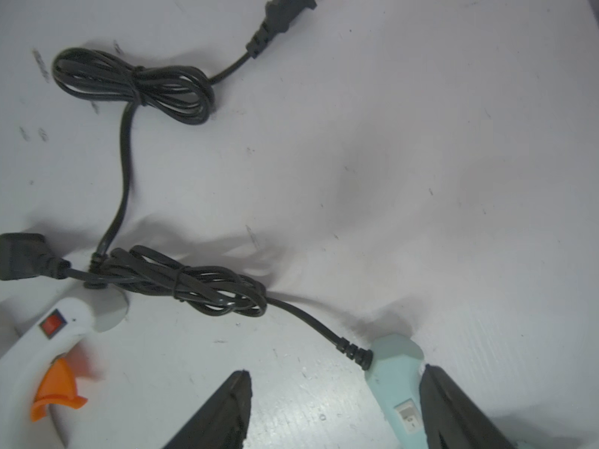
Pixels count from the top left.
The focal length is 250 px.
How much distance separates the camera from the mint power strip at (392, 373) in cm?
Around 13.0 cm.

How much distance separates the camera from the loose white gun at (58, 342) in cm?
Around 14.9 cm.

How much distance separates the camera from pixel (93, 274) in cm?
Around 15.3 cm.

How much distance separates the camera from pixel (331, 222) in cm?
Around 15.3 cm.

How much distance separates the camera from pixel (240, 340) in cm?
Around 15.9 cm.

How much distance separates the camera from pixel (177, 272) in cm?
Around 14.5 cm.

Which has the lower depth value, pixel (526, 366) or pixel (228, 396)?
Going with pixel (228, 396).

